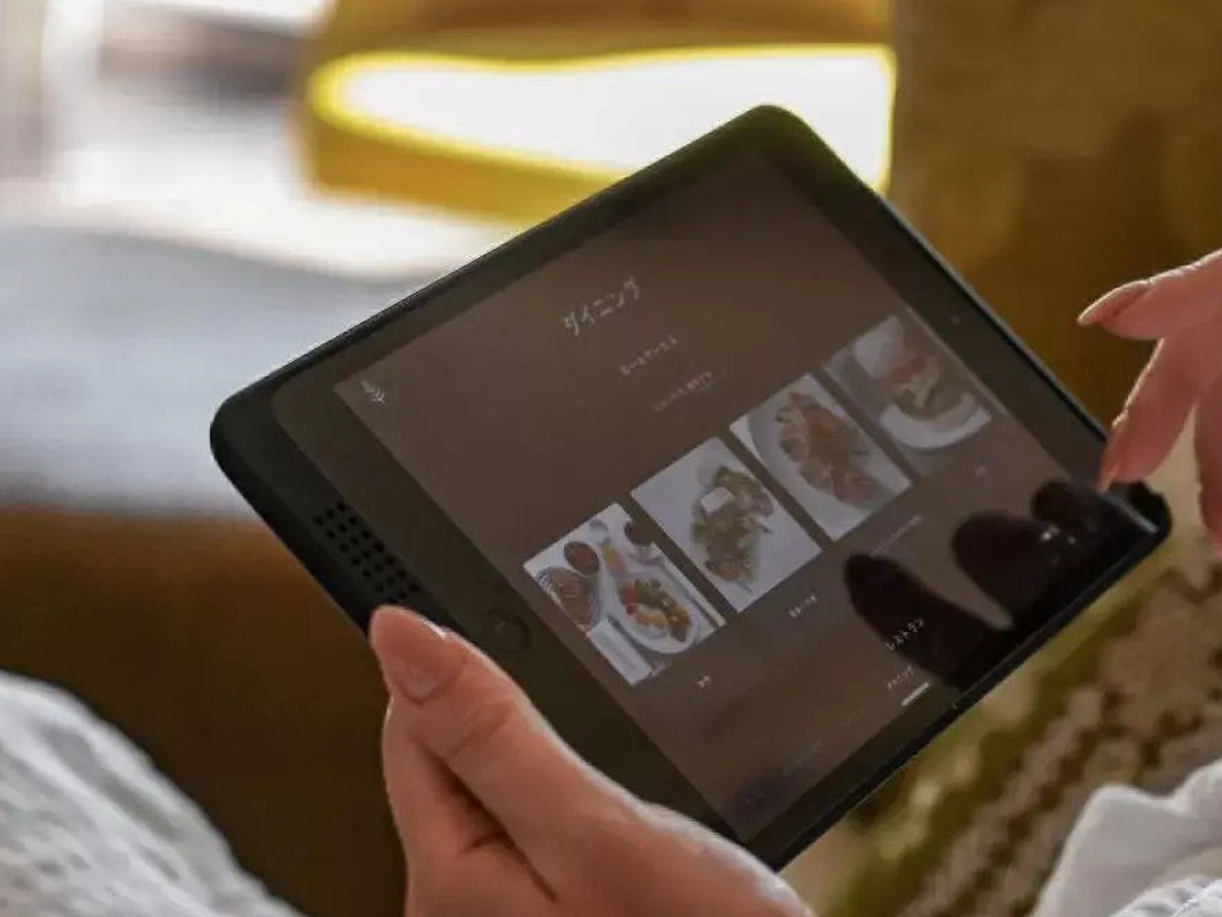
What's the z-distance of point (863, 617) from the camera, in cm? Looks like 77.4 centimeters.
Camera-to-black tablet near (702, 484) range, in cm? Approximately 76.7 centimeters.
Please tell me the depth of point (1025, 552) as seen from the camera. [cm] That's 80.7 centimeters.
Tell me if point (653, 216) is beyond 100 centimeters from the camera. Nope
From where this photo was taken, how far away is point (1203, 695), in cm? 90.7 centimeters from the camera.
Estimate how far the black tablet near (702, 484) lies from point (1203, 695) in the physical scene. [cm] 20.4 centimeters
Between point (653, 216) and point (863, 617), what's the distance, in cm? Approximately 10.6 centimeters.
